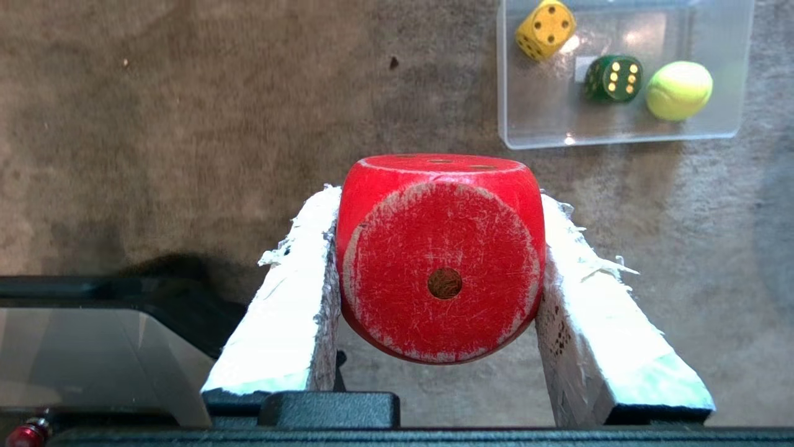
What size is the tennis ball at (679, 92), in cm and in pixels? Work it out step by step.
Actual size: about 6.9 cm
Opposite edges: (679, 61), (679, 120)
Size in pixels = 120 - 61 = 59 px
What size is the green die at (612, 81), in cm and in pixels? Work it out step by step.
Actual size: about 5.2 cm
Opposite edges: (612, 101), (614, 55)
Size in pixels = sqrt((614 - 612)^2 + (101 - 55)^2) = 46 px
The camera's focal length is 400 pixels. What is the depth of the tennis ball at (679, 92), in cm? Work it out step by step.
Distance = focal length * actual size / size in pixels = 400 * 6.9 / 59 = 46.8 cm
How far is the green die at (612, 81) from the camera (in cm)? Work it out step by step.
Distance = focal length * actual size / size in pixels = 400 * 5.2 / 46 = 45.2 cm
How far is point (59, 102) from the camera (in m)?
0.54
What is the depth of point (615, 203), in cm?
55.0
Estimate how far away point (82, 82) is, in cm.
53.6
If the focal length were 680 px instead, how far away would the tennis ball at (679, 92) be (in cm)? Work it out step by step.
Distance = focal length * actual size / size in pixels = 680 * 6.9 / 59 = 79.5 cm
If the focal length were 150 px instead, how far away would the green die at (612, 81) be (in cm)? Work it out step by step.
Distance = focal length * actual size / size in pixels = 150 * 5.2 / 46 = 17.0 cm
